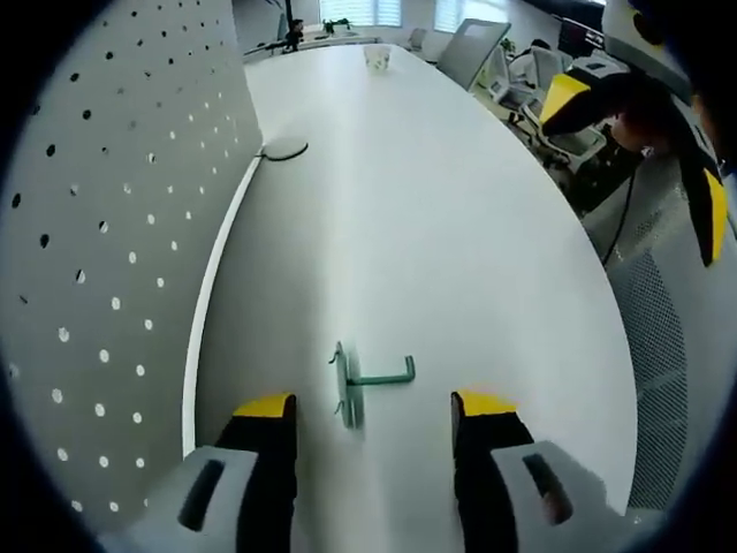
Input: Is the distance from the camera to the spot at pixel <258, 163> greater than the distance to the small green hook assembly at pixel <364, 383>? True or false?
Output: true
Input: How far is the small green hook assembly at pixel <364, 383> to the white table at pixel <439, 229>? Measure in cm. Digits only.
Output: 12.2
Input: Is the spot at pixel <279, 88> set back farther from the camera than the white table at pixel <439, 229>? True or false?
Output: true
